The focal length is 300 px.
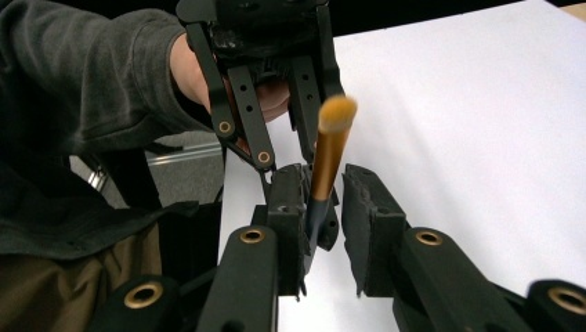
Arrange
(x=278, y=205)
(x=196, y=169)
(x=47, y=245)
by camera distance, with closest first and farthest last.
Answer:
(x=278, y=205)
(x=47, y=245)
(x=196, y=169)

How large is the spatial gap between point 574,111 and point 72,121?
52.8cm

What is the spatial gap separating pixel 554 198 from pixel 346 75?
0.890ft

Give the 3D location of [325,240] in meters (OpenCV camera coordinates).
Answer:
(0.016, 0.035, 0.143)

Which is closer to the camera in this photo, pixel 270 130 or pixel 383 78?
pixel 270 130

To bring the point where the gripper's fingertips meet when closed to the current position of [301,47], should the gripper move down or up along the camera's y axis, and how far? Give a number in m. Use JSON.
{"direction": "up", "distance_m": 0.067}

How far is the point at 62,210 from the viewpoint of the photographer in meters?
0.35

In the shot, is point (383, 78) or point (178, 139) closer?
point (383, 78)

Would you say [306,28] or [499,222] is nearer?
[306,28]

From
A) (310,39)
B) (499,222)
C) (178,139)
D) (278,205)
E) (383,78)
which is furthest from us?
(178,139)

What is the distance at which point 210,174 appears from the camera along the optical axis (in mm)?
1159

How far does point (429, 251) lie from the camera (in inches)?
2.58

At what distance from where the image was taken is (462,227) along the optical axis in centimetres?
24.5

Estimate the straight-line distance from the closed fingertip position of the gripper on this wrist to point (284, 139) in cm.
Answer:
24.2

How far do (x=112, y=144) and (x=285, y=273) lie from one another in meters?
0.30

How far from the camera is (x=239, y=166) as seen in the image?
33.2 cm

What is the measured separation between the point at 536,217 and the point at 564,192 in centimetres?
3.9

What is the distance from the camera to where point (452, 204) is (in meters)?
0.26

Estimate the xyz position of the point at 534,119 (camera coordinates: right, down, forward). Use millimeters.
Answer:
(253, -48, 312)

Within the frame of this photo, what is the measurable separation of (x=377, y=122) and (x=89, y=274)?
350 millimetres

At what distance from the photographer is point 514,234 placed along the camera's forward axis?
0.23m

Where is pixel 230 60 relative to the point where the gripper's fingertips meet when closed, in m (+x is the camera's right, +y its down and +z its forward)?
(-0.041, -0.061, 0.041)

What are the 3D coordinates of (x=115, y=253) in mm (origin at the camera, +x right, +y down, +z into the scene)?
(-204, 101, 344)

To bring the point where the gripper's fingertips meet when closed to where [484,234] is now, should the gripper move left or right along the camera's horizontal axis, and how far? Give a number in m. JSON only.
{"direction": "right", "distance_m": 0.144}

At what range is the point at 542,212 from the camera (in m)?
0.24

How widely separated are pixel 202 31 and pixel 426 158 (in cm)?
24.2

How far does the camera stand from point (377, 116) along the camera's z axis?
0.35 metres
